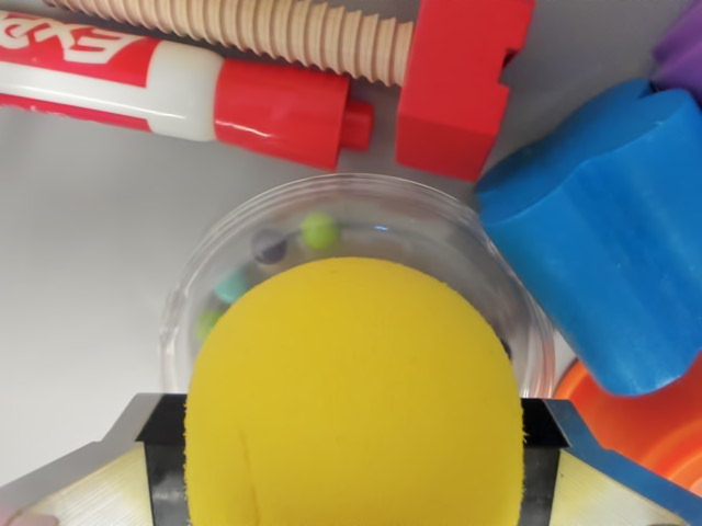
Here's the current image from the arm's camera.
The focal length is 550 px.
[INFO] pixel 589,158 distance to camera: 8.9 cm
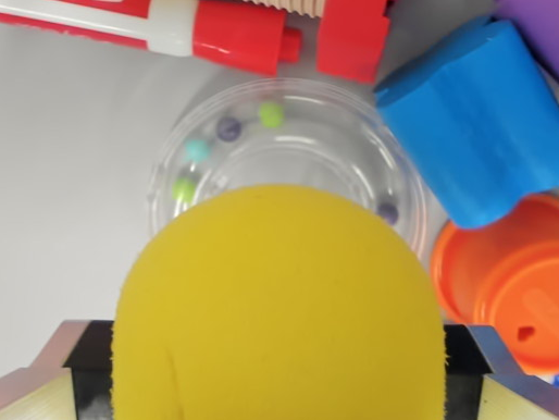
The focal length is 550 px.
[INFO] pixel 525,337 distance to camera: 15.5 cm
